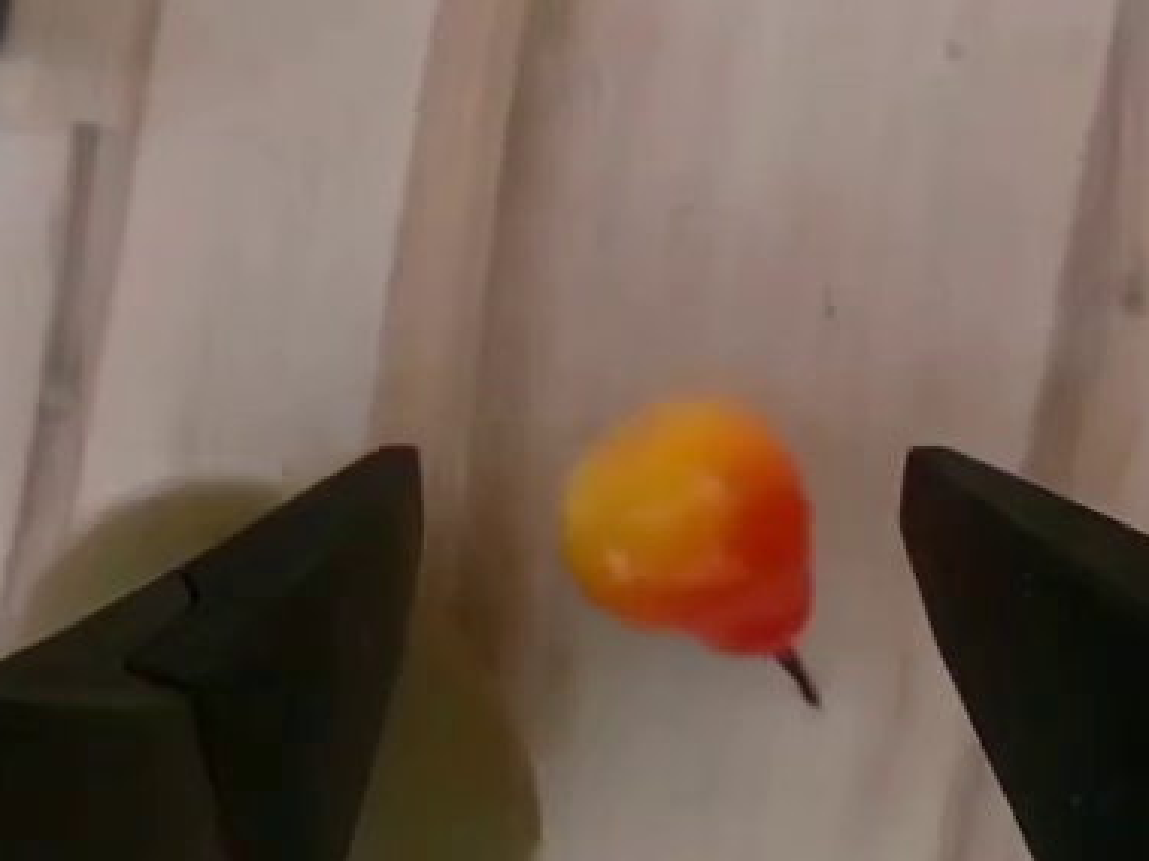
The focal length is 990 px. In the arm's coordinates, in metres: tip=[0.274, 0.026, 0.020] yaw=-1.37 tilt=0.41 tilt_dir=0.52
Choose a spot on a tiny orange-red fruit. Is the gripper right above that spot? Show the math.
Tiny orange-red fruit: at (689, 525)
Where the gripper would land: (672, 495)
Offset right in the image ≈ 0.002 m
Offset up in the image ≈ -0.004 m
Image right, in the arm's axes = (cos(yaw), sin(yaw)) = (cos(-1.37), sin(-1.37)) = (0.199, -0.980)
Image up, in the arm's axes = (-sin(yaw), cos(yaw)) = (0.980, 0.199)
Move = offset right × image right + offset up × image up = 0.002 × (0.199, -0.980) + (-0.004) × (0.980, 0.199) = (-0.004, -0.003) m
New position = tip + move = (0.274, 0.026) + (-0.004, -0.003) = (0.270, 0.023) m
Length of the move = √((-0.004)² + (-0.003)²) = 0.005 m
Lined up (within 0.02 m)? 0.005 < 0.02, so yes
